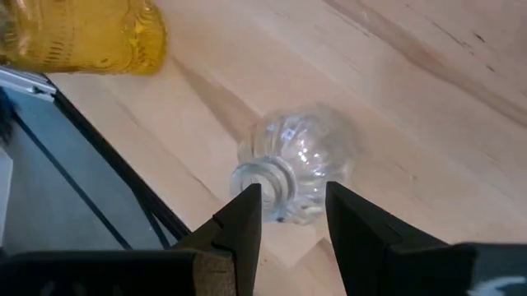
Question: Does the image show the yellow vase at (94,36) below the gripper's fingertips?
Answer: No.

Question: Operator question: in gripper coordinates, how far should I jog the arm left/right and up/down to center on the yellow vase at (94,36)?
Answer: 127 millimetres to the left, then 64 millimetres up.

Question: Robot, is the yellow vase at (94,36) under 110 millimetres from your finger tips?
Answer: No.

